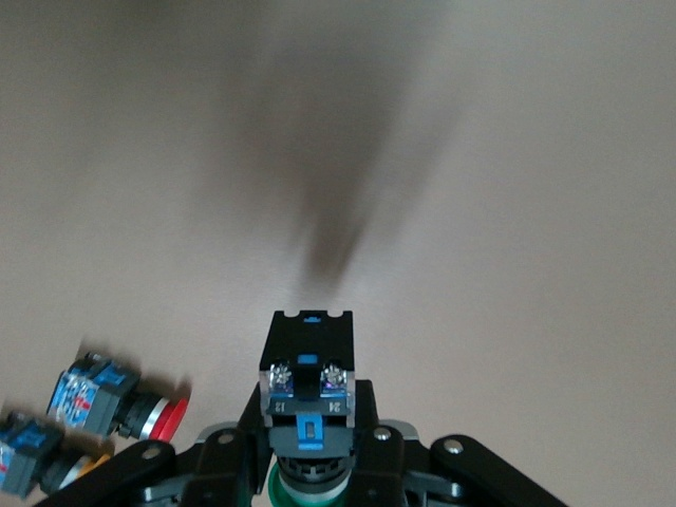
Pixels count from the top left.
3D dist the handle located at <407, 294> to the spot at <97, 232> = Not in frame.
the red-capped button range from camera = 26.2 cm.
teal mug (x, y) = Not in view.
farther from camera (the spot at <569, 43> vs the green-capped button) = The spot at <569, 43>.
